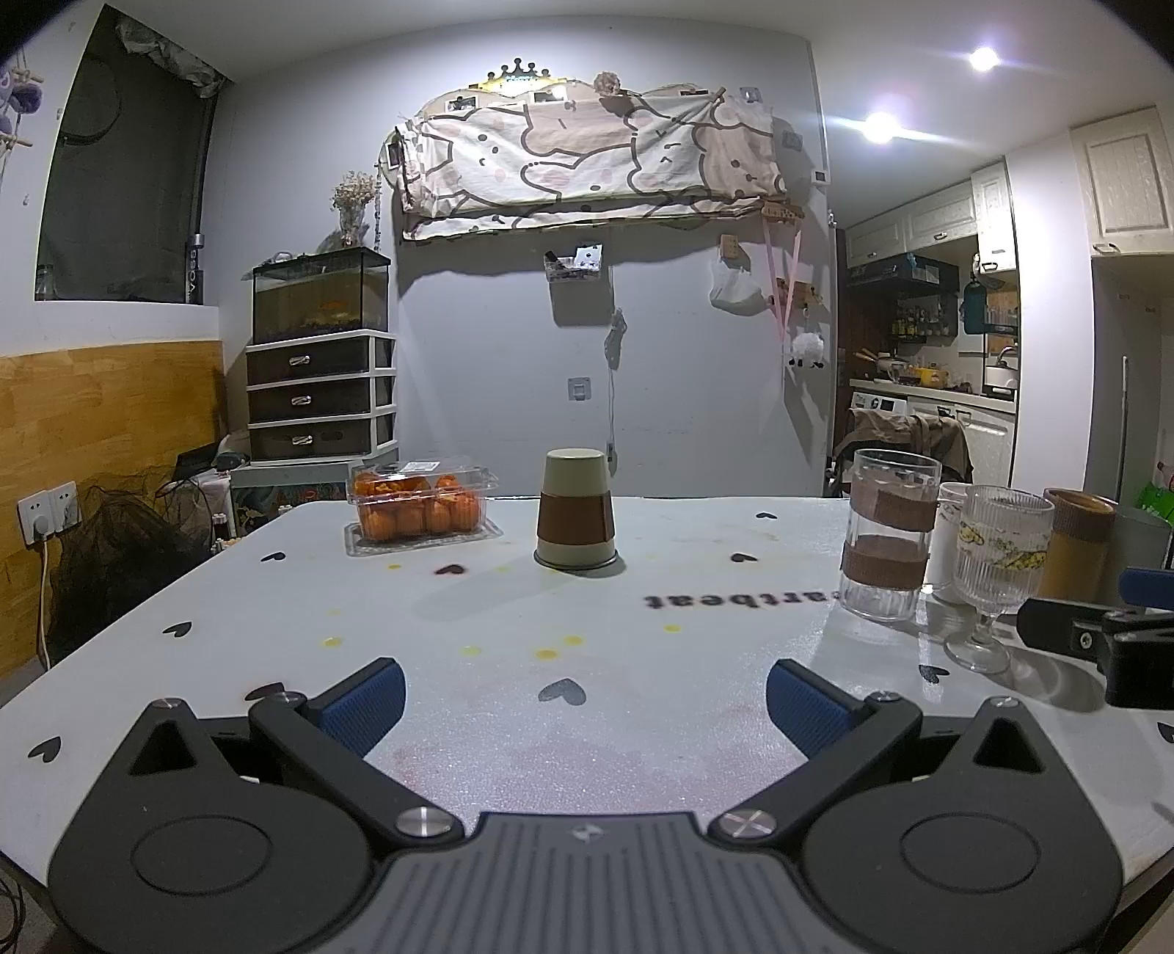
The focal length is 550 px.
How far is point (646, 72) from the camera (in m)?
1.066
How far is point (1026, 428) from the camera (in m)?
1.619
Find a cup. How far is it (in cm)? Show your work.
Location: (577, 528)
Edge pixels: (539, 508), (611, 508)
Apparent span = 611 - 539 = 72 px
Real span ~ 6.9 cm
Depth = focal length * real span / apparent span = 550 * 6.9 / 72 = 52.7 cm
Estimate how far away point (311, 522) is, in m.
0.674
